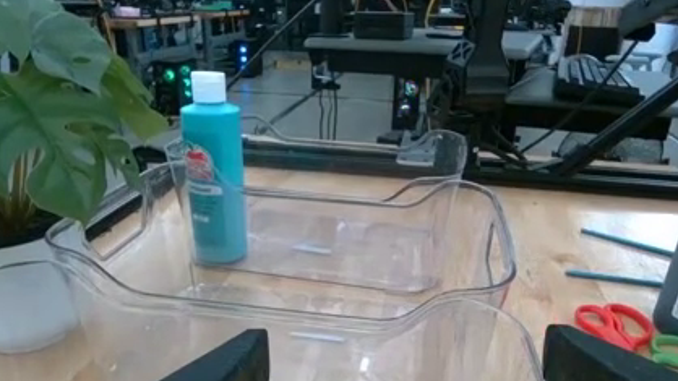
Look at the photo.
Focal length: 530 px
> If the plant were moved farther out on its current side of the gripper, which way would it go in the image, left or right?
left
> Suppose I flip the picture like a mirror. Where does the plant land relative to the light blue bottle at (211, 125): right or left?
right
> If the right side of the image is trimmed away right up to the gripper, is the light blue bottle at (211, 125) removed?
no
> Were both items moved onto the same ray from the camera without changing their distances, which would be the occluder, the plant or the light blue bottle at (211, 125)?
the plant
